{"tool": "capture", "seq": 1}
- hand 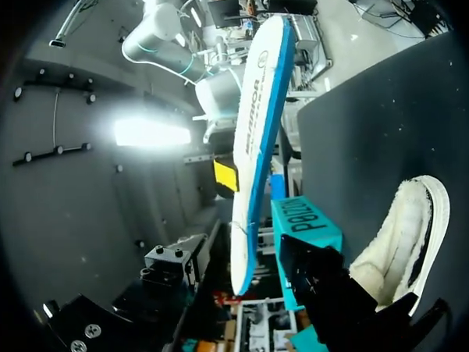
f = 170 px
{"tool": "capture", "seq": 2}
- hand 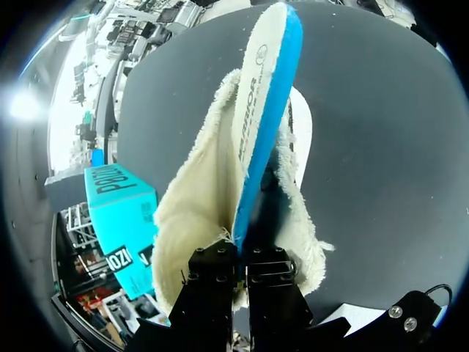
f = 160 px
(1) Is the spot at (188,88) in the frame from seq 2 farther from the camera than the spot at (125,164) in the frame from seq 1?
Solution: No.
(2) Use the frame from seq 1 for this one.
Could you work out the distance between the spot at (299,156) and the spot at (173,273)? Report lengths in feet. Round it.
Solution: 4 feet.
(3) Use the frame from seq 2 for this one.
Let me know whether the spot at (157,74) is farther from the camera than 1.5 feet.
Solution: No.
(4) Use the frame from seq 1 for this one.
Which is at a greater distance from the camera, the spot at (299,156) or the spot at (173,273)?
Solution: The spot at (299,156).
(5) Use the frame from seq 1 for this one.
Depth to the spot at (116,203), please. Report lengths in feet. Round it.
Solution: 7 feet.
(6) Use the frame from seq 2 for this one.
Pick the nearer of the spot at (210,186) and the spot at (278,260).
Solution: The spot at (278,260).
